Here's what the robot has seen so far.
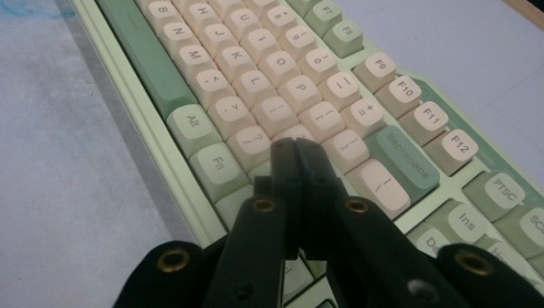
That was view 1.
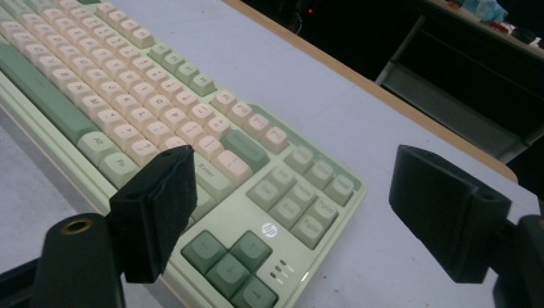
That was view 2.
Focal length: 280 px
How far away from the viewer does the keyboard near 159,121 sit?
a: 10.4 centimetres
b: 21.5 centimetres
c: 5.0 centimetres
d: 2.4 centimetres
b
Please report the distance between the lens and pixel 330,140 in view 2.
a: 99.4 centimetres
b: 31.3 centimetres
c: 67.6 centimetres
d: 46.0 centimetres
b
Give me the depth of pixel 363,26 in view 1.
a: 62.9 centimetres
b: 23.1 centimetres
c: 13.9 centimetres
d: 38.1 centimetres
b
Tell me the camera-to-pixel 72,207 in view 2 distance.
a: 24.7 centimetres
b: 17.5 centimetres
b
